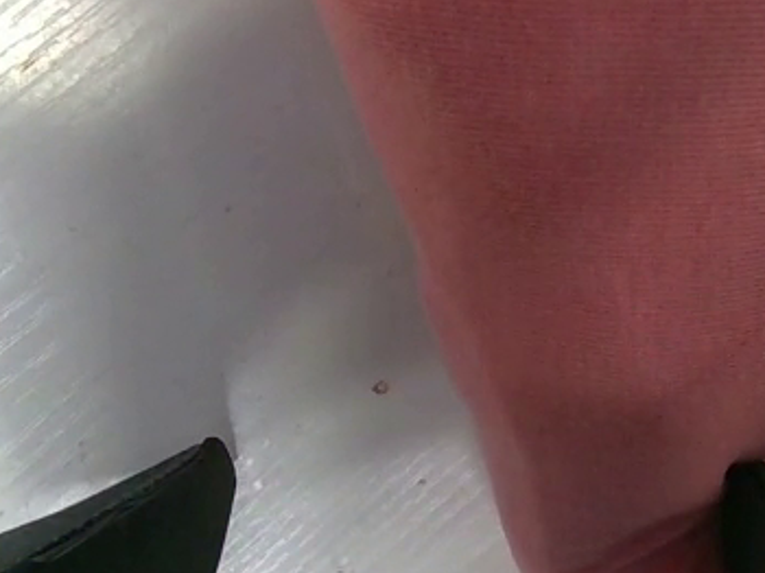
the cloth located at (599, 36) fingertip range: 75 mm
